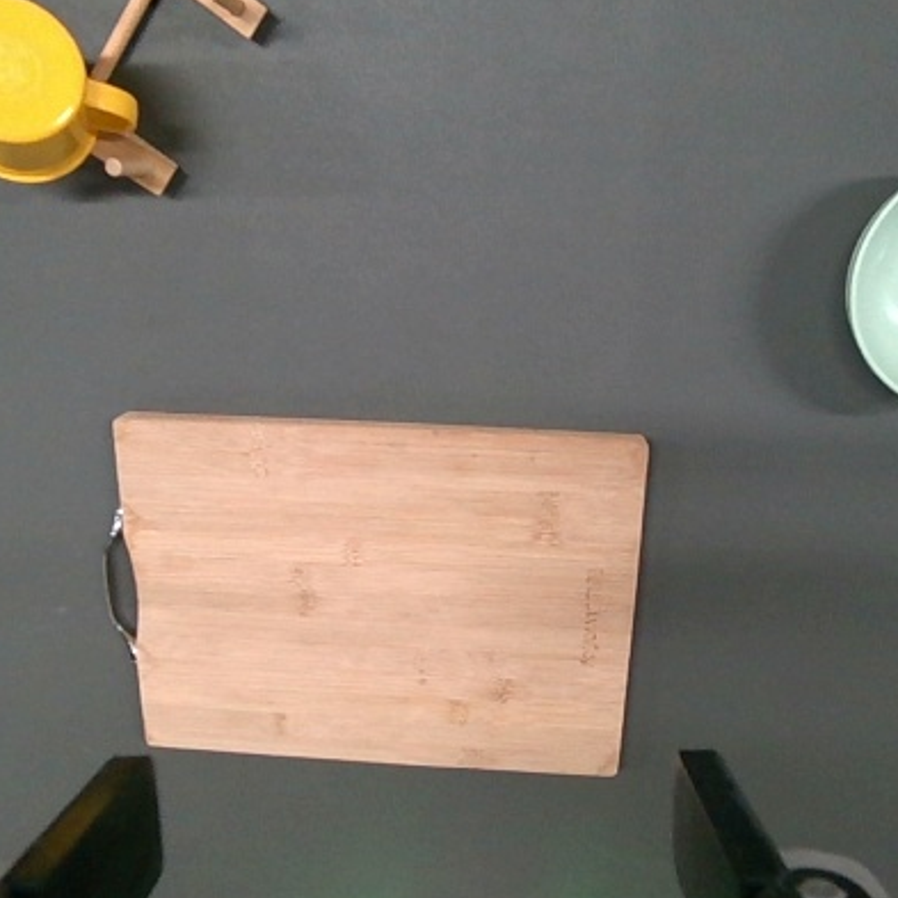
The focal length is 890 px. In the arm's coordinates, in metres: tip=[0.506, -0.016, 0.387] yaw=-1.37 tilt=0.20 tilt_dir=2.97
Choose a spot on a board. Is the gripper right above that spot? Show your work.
Board: at (380, 592)
Going straight down, the gripper lands at: (505, 400)
Error right in the image ~ -0.082 m
Error up in the image ~ -0.124 m
Image right, in the arm's axes = (cos(yaw), sin(yaw)) = (cos(-1.37), sin(-1.37)) = (0.199, -0.980)
Image up, in the arm's axes = (-sin(yaw), cos(yaw)) = (0.980, 0.199)
Move = error right * image right + error up * image up = -0.082 * (0.199, -0.980) + (-0.124) * (0.980, 0.199) = (-0.138, 0.056) m
Target = tip + move = (0.506, -0.016) + (-0.138, 0.056) = (0.368, 0.040) m
Length of the move = sqrt((-0.138)**2 + 0.056**2) = 0.149 m
Lined up (within 0.02 m)? 0.149 >= 0.02, so no
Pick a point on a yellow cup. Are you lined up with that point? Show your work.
Yellow cup: at (23, 113)
Going straight down, the gripper lands at: (505, 400)
Error right in the image ~ -0.219 m
Error up in the image ~ 0.160 m
Image right, in the arm's axes = (cos(yaw), sin(yaw)) = (cos(-1.37), sin(-1.37)) = (0.199, -0.980)
Image up, in the arm's axes = (-sin(yaw), cos(yaw)) = (0.980, 0.199)
Move = error right * image right + error up * image up = -0.219 * (0.199, -0.980) + 0.160 * (0.980, 0.199) = (0.113, 0.246) m
Target = tip + move = (0.506, -0.016) + (0.113, 0.246) = (0.619, 0.230) m
Length of the move = sqrt(0.113**2 + 0.246**2) = 0.271 m
Lined up (within 0.02 m)? 0.271 >= 0.02, so no
